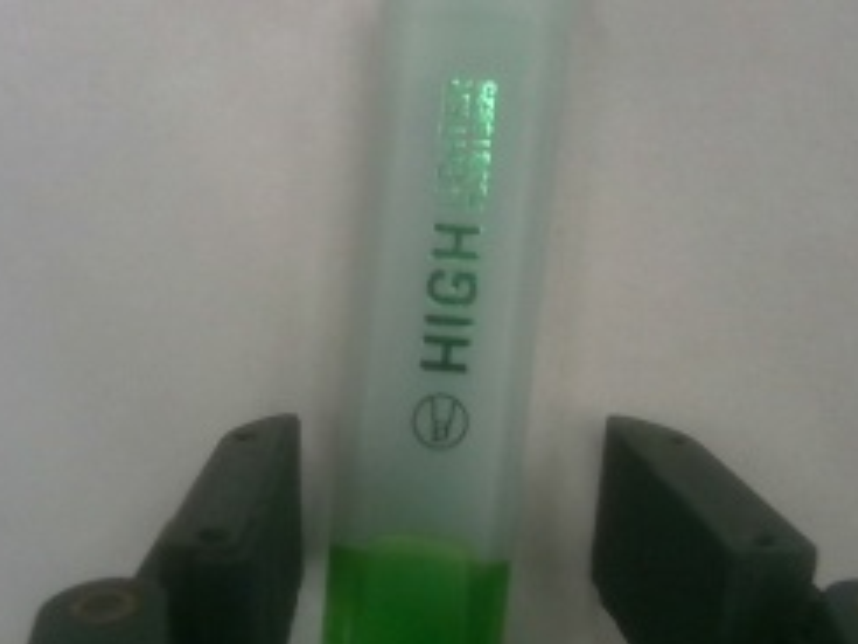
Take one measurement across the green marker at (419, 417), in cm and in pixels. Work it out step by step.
Physical size ≈ 2.1 cm
Opposite edges: (359, 411), (520, 427)
Apparent size = √((520 − 359)² + (427 − 411)²) = 162 px
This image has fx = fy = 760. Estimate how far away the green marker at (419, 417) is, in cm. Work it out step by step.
Distance from the camera = focal length × physical size / apparent size = 760 × 2.1 / 162 = 9.9 cm
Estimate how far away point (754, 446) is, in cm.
10.8
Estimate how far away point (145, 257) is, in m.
0.112
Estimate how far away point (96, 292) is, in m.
0.113
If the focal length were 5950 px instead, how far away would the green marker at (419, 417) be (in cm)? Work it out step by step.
Distance from the camera = focal length × physical size / apparent size = 5950 × 2.1 / 162 = 77.1 cm
